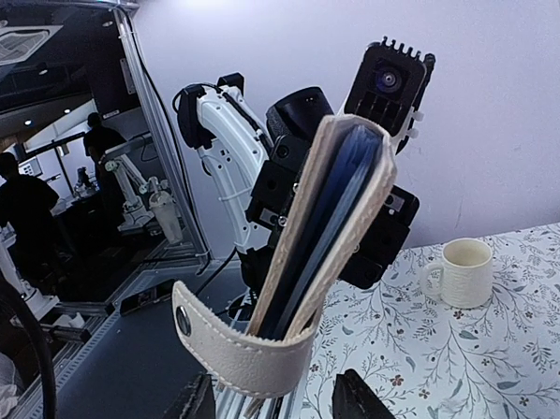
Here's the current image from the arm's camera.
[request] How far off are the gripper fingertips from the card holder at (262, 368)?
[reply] 0.028 m
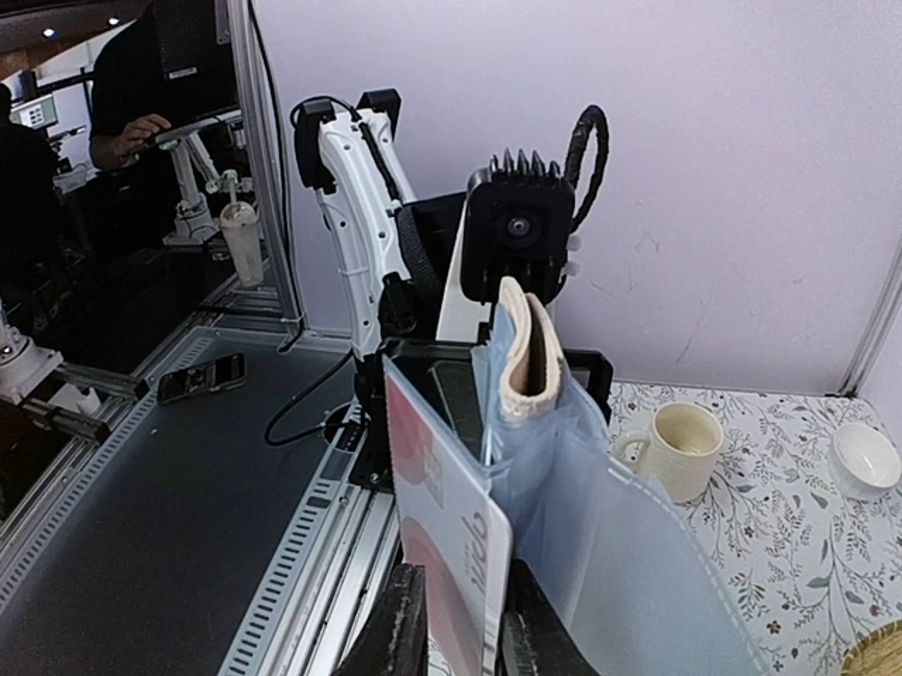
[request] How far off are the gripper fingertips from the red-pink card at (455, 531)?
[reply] 0.020 m
